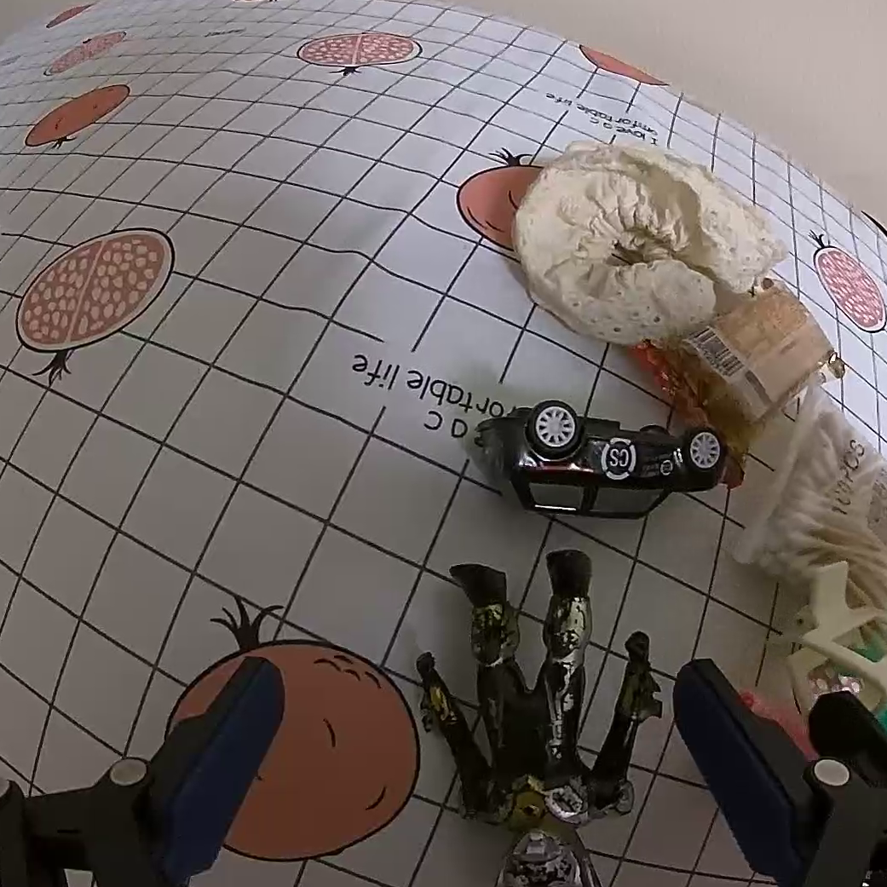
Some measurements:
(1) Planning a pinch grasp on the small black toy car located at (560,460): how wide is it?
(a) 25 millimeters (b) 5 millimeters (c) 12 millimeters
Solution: a
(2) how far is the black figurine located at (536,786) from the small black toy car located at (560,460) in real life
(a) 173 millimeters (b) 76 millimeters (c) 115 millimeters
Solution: b
